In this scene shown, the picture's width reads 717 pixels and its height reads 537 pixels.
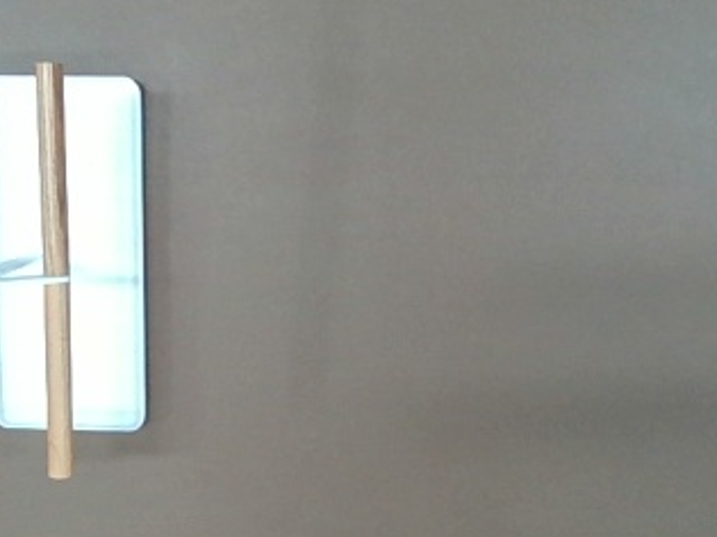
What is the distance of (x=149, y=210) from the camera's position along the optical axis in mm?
594

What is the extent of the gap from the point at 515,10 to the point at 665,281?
0.207 metres

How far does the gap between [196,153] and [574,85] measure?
0.832 ft

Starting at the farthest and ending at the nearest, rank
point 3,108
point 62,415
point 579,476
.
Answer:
point 579,476
point 3,108
point 62,415

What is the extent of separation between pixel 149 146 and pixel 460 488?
319 millimetres

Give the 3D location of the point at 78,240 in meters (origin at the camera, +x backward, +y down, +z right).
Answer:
(-0.588, -0.019, -0.189)

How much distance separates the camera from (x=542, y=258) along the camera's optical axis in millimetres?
606

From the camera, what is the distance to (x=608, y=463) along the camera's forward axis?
620mm

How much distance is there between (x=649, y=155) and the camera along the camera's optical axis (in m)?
0.602

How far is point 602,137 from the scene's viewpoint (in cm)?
60.0

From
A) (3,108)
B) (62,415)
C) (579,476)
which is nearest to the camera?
(62,415)

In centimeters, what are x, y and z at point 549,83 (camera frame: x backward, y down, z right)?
(-59.5, -12.1, 12.5)

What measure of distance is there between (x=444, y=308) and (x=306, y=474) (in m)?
0.152

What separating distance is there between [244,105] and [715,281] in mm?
338

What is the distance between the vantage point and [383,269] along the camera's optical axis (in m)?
0.603

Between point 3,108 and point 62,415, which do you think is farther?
point 3,108

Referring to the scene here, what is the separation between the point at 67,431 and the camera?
51.5 centimetres

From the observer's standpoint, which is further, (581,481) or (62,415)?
(581,481)

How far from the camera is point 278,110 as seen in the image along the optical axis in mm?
591

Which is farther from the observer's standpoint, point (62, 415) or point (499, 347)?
point (499, 347)

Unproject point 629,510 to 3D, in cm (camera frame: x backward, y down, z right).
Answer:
(-62.3, 17.1, 19.0)

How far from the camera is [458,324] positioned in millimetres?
608

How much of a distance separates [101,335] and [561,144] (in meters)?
0.335
